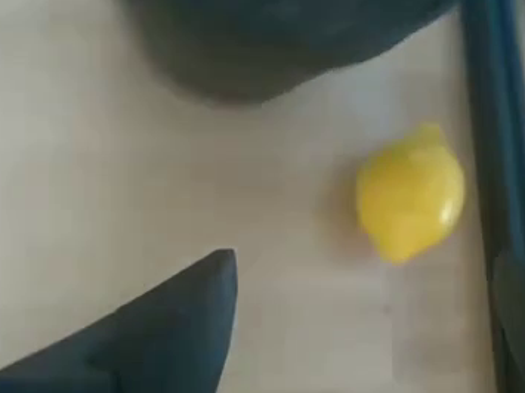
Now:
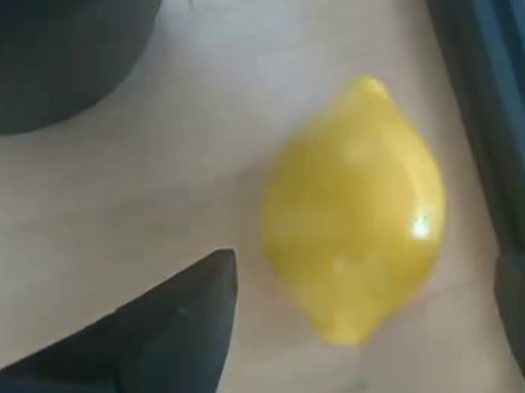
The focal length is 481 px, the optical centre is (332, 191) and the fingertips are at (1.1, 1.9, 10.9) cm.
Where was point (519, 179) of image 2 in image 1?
[504, 201]
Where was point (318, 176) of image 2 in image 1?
[394, 164]
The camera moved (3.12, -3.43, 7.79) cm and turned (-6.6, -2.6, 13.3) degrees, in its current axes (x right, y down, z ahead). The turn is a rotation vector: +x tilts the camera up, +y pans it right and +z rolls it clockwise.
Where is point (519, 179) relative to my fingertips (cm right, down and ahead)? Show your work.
In image 1: (504, 201)
Lens distortion: small
Without the rotation = (504, 201) rotated by (6.6, 2.6, -13.3) degrees = (522, 102)
Shift in y = 102 - 179 = -77 px
Pixels from centre = 102 - 191 = -89 px
Depth = (focal length × move down - pixels from centre × move ahead) / shift = (481 × (-3.43) - (-89) × 7.79) / (-77) = (-1649.83 - (-693.31)) / (-77) = -956.52 / (-77) = 12.4 cm
Right of the camera = (x - centre x) × depth / focal length = (519 - 332) × 12.4 / 481 = 4.8 cm
Down from the camera = (y - centre y) × depth / focal length = (179 - 191) × 12.4 / 481 = -0.3 cm
From the fingertips = (right, down, depth) - fingertips = (4.8, -0.3, 12.4) - (1.1, 1.9, 10.9) = (3.7, -2.2, 1.5) cm
Would closing now pinch that exact spot? no
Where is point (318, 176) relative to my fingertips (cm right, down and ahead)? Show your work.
In image 1: (394, 164)
Lens distortion: small
Without the rotation = (394, 164) rotated by (6.6, 2.6, -13.3) degrees = (403, 91)
Shift in x = 403 - 318 = 85 px
Pixels from centre = 403 - 332 = 71 px
Depth = (focal length × move right - pixels from centre × move ahead) / shift = (481 × 3.12 - 71 × 7.79) / 85 = (1500.72 - 553.09) / 85 = 947.63 / 85 = 11.1 cm
Right of the camera = (x - centre x) × depth / focal length = (318 - 332) × 11.1 / 481 = -0.3 cm
Down from the camera = (y - centre y) × depth / focal length = (176 - 191) × 11.1 / 481 = -0.3 cm
From the fingertips = (right, down, depth) - fingertips = (-0.3, -0.3, 11.1) - (1.1, 1.9, 10.9) = (-1.4, -2.2, 0.2) cm
Would closing now pinch that exact spot? no
